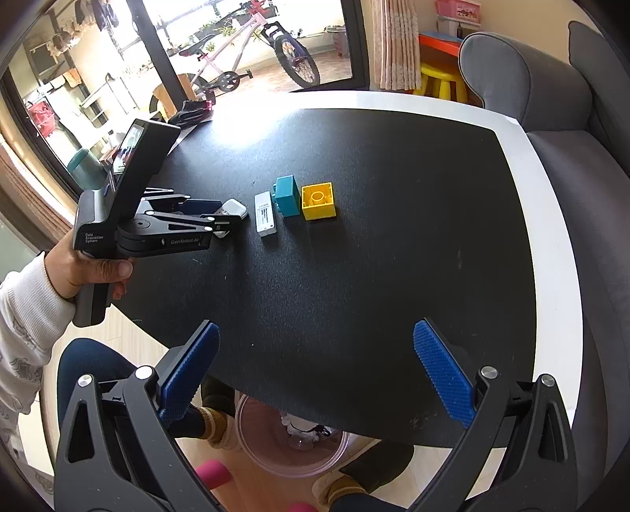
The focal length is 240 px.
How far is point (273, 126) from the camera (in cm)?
38.5
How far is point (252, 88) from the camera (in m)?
1.326
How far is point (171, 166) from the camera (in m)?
0.402
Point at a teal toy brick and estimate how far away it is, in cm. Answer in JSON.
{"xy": [285, 194], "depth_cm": 23.6}
